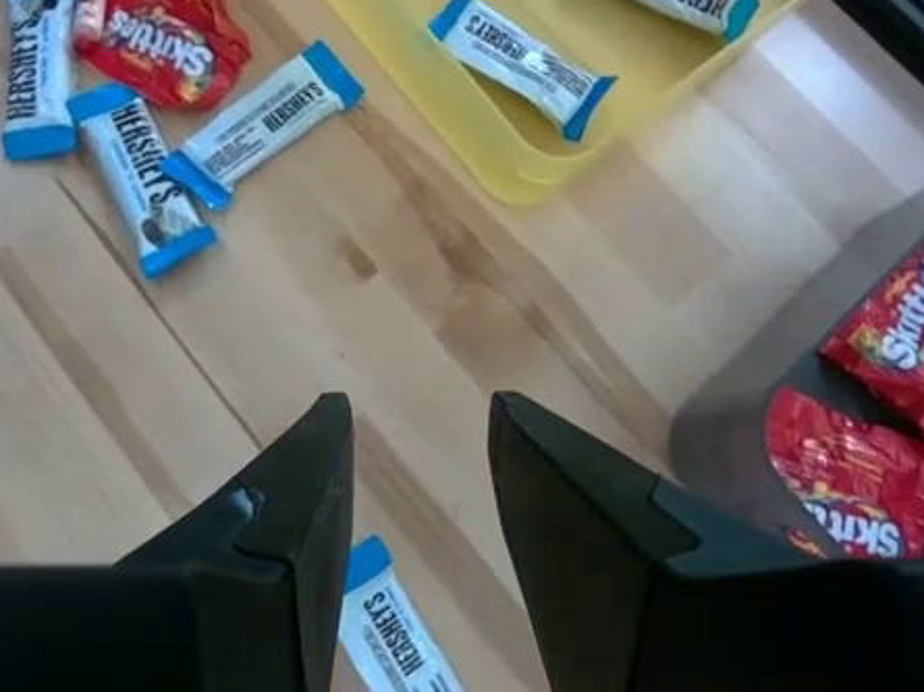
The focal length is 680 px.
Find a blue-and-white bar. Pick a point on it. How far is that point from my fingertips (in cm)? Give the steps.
Where the fingertips would meet: at (437, 427), depth ~ 10.9 cm
Blue-and-white bar: at (397, 636), depth ~ 25.3 cm
Forward = object depth - fingertip depth = 25.3 - 10.9 = 14.4 cm
Right of the fingertips ~ -0.1 cm
Down from the fingertips ~ 10.3 cm
Distance = sqrt(forward**2 + right**2 + down**2) = sqrt(14.4**2 + (-0.1)**2 + 10.3**2) = 17.7 cm
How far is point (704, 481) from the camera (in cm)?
25.9
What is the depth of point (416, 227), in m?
0.302
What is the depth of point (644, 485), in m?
0.073
